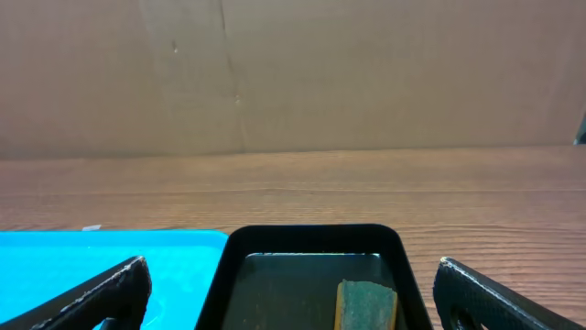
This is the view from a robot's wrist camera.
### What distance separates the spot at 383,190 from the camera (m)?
roughly 0.478 m

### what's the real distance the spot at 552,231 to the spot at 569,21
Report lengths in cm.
roughly 36.9 cm

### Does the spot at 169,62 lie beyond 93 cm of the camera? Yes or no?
no

